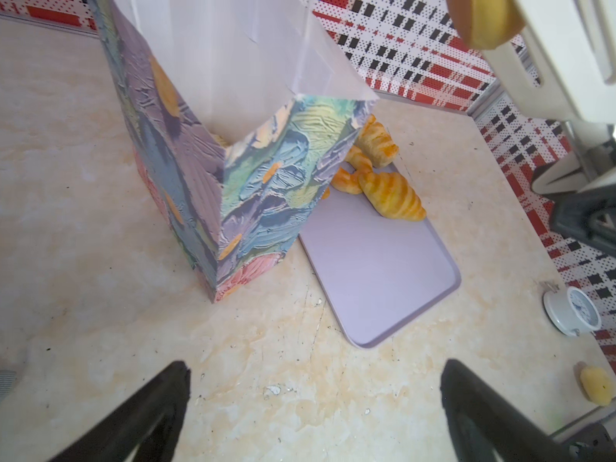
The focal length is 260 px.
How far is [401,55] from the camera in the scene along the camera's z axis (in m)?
0.643

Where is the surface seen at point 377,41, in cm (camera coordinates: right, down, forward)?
(16.6, -41.9, 60.2)

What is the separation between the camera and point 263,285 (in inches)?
14.20

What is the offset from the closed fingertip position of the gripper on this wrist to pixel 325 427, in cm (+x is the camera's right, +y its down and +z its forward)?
(2.0, 17.1, 21.8)

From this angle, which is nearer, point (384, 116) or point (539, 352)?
point (539, 352)

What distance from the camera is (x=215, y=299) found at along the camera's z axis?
12.46 inches

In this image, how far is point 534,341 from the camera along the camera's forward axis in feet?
1.559

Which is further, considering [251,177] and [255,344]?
[255,344]

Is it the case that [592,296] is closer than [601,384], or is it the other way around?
[601,384]

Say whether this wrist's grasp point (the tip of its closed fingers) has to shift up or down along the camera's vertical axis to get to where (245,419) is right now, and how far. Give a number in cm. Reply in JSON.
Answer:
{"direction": "down", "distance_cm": 14.6}

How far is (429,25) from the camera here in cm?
58.9

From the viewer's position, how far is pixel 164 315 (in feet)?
1.015

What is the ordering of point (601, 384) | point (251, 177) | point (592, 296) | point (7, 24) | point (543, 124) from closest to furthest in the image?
1. point (251, 177)
2. point (7, 24)
3. point (601, 384)
4. point (592, 296)
5. point (543, 124)

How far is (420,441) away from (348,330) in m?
0.159

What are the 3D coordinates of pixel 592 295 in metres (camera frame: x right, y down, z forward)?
(0.665, 0.141, 0.586)

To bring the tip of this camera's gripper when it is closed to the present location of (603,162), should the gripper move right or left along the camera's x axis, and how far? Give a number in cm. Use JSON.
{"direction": "right", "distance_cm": 14.9}

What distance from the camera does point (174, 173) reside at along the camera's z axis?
0.655 feet

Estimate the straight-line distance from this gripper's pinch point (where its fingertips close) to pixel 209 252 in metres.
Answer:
0.155

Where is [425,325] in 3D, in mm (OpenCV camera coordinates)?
(191, 143, 415)

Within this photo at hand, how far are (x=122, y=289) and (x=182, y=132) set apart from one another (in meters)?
0.243

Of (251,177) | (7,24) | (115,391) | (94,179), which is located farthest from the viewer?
(7,24)

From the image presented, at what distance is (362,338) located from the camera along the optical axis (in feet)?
1.218

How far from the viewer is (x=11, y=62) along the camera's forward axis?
0.380 meters

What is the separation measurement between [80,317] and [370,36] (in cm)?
70.8

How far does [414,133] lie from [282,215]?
1.780ft

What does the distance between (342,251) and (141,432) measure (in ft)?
1.183

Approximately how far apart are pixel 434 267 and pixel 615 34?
1.425 ft
